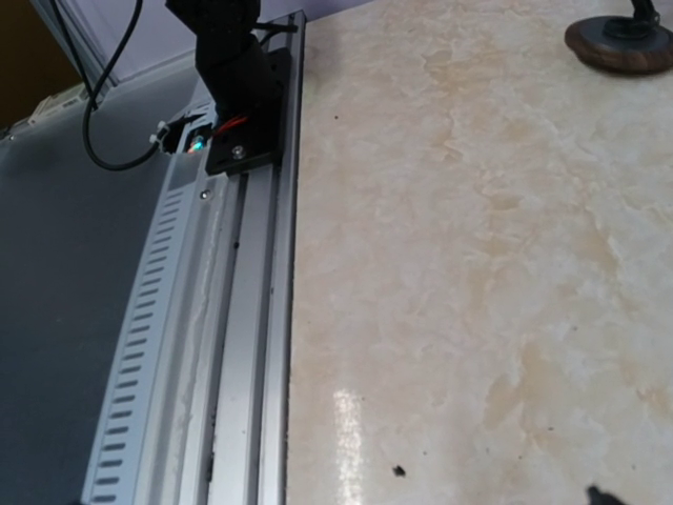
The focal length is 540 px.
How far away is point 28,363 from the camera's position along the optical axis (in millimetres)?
376

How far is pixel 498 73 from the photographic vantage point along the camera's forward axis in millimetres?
420

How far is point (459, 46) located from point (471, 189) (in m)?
0.196

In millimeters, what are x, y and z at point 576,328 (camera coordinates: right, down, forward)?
(123, 38, 254)

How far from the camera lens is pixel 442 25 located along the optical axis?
1.661 feet

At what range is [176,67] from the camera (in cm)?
66.7

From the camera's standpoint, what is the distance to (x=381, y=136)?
41.5 centimetres

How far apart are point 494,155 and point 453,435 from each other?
199 mm

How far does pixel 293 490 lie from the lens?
250 millimetres

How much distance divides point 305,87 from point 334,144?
4.45 inches

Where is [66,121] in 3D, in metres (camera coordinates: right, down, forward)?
(-0.367, -0.182, 0.688)

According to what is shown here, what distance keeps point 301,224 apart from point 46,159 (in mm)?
430

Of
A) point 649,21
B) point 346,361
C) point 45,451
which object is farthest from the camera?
point 649,21

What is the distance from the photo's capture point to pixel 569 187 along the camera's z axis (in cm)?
31.5

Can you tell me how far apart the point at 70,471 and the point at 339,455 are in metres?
0.173

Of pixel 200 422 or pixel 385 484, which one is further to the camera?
pixel 200 422

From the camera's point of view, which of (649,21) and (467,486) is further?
(649,21)

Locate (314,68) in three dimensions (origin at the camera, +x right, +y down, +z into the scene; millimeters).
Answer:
(-17, -187, 530)

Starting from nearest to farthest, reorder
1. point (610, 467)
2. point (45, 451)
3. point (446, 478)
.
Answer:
point (610, 467) < point (446, 478) < point (45, 451)

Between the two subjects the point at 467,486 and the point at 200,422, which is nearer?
the point at 467,486

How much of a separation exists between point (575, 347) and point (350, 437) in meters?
0.120

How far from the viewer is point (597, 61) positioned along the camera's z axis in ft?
1.239

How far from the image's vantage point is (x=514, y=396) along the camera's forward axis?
9.60 inches
